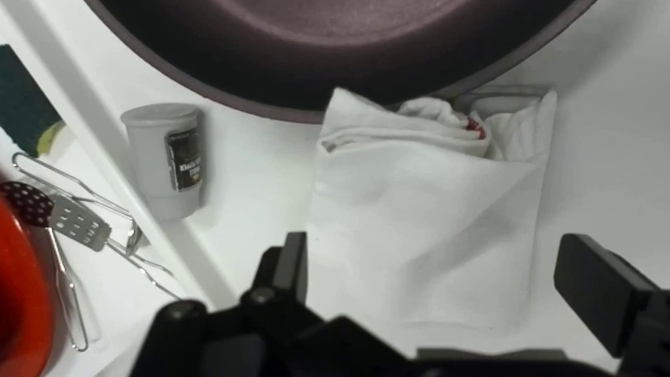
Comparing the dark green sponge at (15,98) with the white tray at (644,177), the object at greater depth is the dark green sponge.
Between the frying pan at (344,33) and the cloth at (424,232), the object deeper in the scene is the frying pan.
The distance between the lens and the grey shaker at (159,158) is twenty-eight centimetres.
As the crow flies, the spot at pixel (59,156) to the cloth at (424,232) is twenty-eight centimetres.
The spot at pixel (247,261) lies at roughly thirty-three centimetres from the camera.
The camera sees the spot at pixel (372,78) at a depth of twenty-five centimetres.
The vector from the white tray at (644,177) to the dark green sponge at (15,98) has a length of forty centimetres.
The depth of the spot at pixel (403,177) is twenty centimetres.
